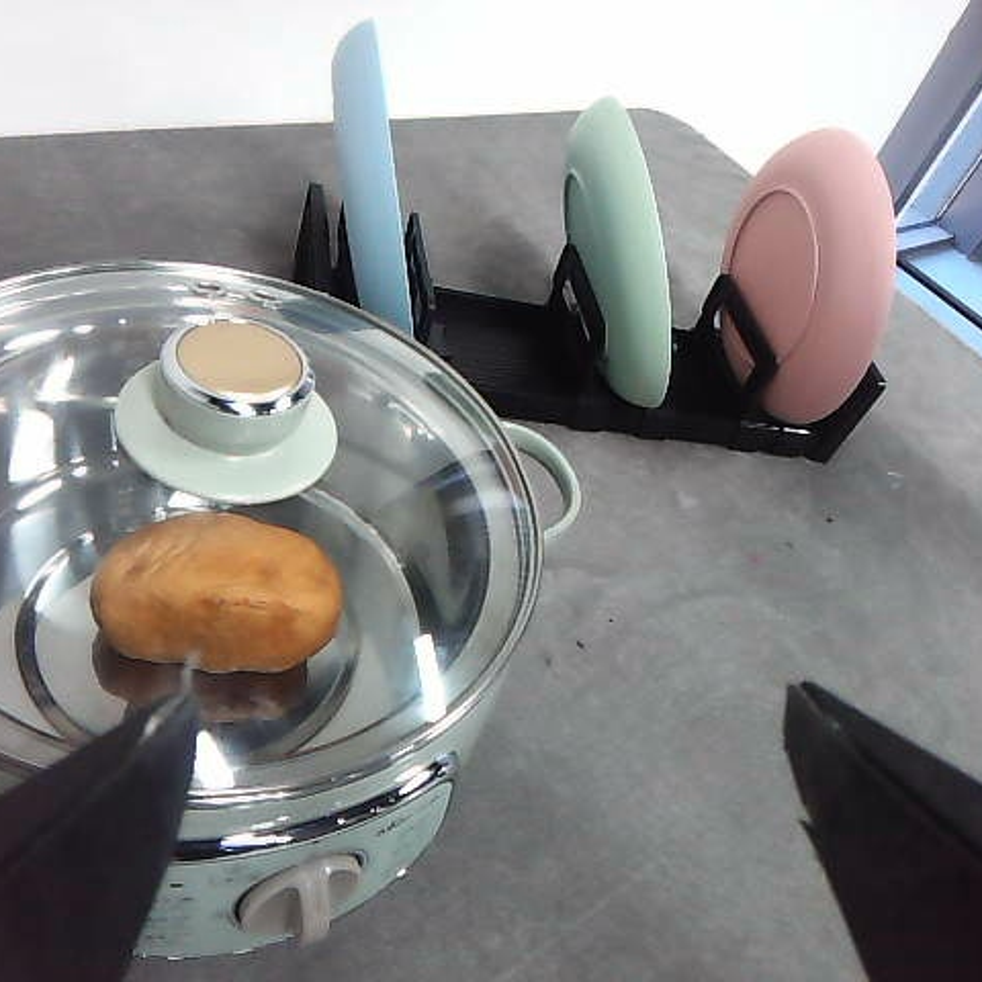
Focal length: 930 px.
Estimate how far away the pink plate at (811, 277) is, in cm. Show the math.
True span ≈ 19.0 cm
Edges: (808, 134), (808, 422)
Span in pixels = 422 − 134 = 288 px
Depth = focal length × true span ÷ span in pixels = 930 × 19.0 ÷ 288 = 61.4 cm
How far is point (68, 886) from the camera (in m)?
0.093
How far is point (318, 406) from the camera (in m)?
0.325
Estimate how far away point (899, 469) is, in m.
0.742
